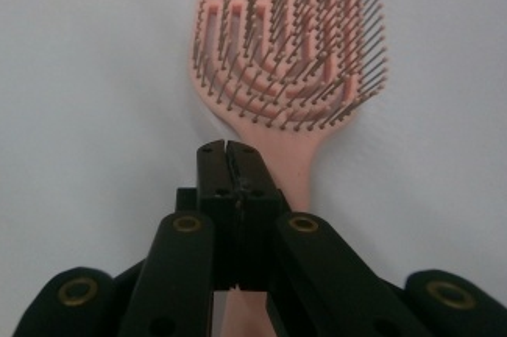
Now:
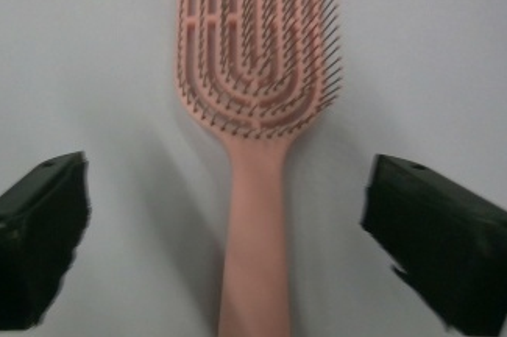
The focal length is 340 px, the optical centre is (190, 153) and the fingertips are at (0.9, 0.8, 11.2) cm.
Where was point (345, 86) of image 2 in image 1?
[390, 79]
